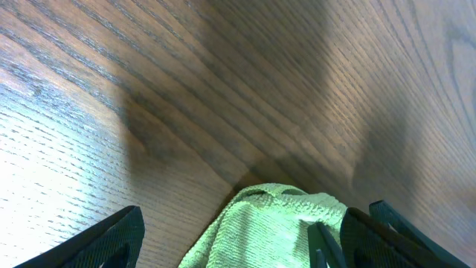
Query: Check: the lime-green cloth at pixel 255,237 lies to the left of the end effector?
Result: No.
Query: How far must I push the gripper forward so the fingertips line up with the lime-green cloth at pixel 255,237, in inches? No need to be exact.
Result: About 2 inches.
